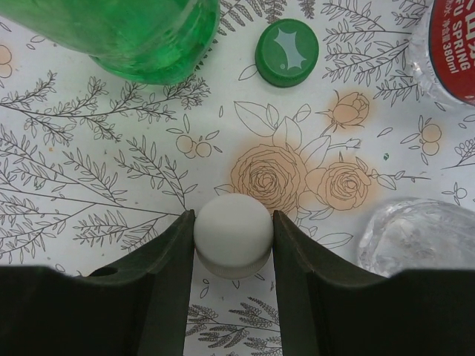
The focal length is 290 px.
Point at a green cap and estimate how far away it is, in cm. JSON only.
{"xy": [287, 46], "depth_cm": 13.5}
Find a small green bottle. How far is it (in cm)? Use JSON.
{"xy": [147, 41], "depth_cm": 8.7}
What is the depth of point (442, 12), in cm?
11.4
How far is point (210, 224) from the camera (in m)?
0.138
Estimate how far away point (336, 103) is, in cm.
15.0
